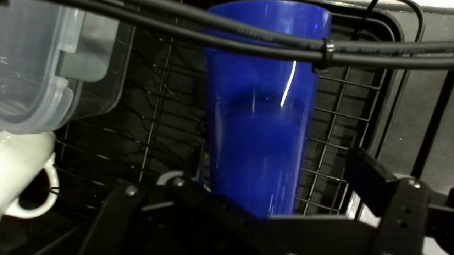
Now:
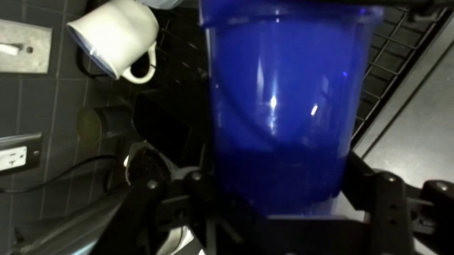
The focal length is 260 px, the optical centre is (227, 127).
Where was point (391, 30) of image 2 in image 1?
[333, 102]
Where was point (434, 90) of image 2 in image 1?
[391, 153]
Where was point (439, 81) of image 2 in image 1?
[393, 144]
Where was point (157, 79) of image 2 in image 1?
[65, 200]
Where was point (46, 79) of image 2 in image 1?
out of view
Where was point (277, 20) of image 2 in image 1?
moved
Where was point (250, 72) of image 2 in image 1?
moved
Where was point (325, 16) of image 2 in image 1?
moved
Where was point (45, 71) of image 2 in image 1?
out of view
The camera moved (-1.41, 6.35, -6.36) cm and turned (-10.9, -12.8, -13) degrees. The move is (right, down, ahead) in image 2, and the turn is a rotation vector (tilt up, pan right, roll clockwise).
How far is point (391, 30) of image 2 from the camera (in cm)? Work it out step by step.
Same point in image 1: (333, 102)
Lens distortion: small
Without the rotation = (333, 102) rotated by (10.9, 12.8, 13) degrees = (423, 80)
Parallax in y = 80 - 30 = 50 px
Pixels from centre = 80 - 127 = -47 px
Depth = (focal length × move down - pixels from centre × move ahead) / parallax = (260 × 6.35 - (-47) × (-6.36)) / 50 = (1651 - 298.92) / 50 = 1352.08 / 50 = 27.0 cm
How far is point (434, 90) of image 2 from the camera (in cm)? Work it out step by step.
Same point in image 1: (391, 153)
Lens distortion: small
Without the rotation = (391, 153) rotated by (10.9, 12.8, 13) degrees = (476, 154)
Parallax in y = 154 - 90 = 64 px
Pixels from centre = 154 - 127 = 27 px
Depth = (focal length × move down - pixels from centre × move ahead) / parallax = (260 × 6.35 - 27 × (-6.36)) / 64 = (1651 - (-171.72)) / 64 = 1822.72 / 64 = 28.5 cm
